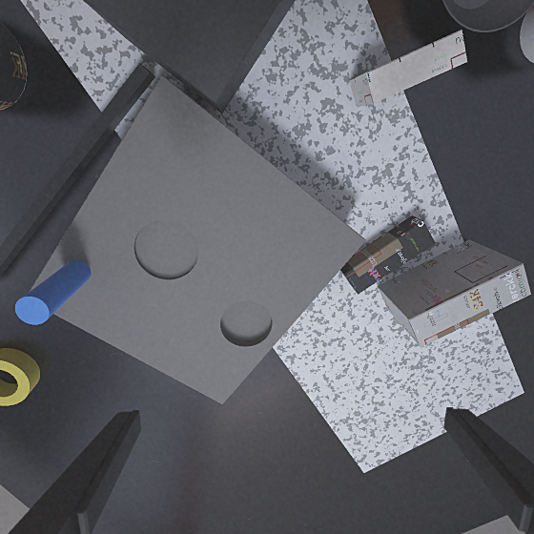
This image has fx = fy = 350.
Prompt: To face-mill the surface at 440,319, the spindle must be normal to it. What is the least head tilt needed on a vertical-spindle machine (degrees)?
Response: 0

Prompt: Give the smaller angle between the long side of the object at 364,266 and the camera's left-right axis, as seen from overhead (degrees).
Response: 36

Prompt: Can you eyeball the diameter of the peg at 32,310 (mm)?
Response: 18

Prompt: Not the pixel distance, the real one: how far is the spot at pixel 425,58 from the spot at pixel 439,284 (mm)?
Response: 175

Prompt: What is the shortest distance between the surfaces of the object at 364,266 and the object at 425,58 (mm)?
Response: 107

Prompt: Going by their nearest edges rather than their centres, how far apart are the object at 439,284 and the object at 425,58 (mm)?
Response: 154

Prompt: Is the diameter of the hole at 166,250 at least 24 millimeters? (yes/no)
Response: Yes

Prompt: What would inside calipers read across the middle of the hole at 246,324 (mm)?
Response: 43

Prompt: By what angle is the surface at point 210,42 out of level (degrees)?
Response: 0

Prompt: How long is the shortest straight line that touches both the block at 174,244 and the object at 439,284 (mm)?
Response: 69

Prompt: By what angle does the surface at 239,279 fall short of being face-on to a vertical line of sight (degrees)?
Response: 0

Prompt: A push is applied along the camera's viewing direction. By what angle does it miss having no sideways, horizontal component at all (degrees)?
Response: 21

